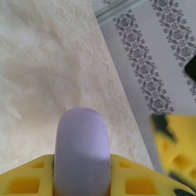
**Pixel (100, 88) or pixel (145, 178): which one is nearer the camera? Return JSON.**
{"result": "pixel (145, 178)"}

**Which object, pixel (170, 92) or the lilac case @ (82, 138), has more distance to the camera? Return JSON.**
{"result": "pixel (170, 92)"}

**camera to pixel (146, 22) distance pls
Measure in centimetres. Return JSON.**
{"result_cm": 68.1}

